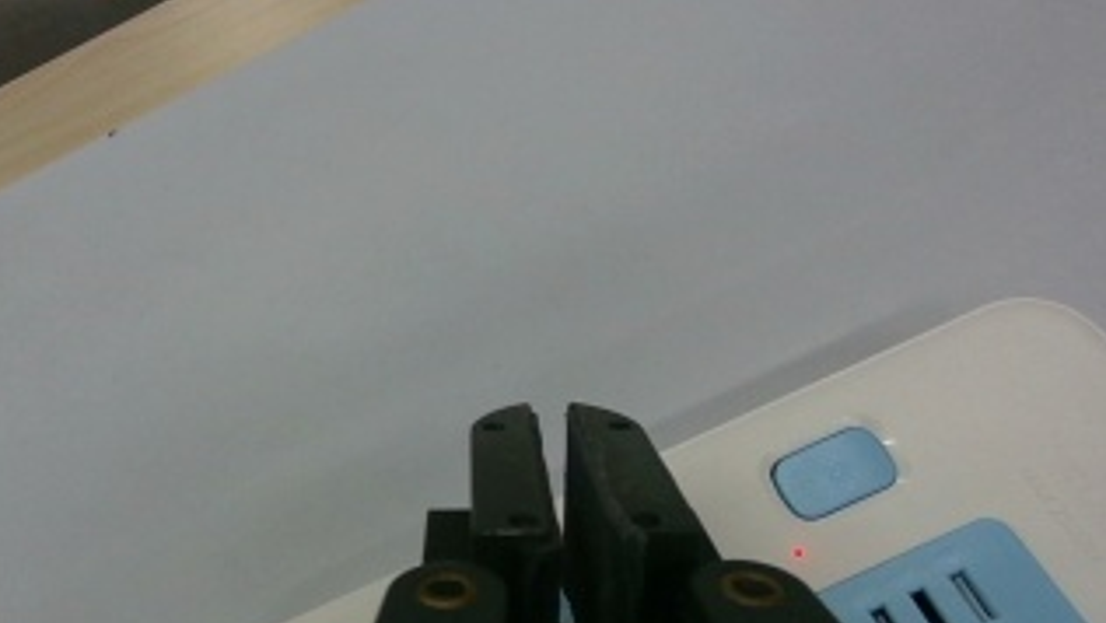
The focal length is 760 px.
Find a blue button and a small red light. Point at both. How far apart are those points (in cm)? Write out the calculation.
Blue button: at (834, 474), depth ≈ 12.2 cm
Small red light: at (799, 551), depth ≈ 11.8 cm
Difference across the image ≈ 1.4 cm
Depth difference = 12.2 - 11.8 = 0.4 cm
Total distance = sqrt(difference across the image^2 + depth difference^2) = sqrt(1.4^2 + 0.4^2) = 1.5 cm
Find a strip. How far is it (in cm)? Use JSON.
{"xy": [1009, 453], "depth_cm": 11.8}
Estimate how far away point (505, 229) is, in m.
0.198
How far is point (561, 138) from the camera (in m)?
0.208
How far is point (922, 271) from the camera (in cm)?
16.9
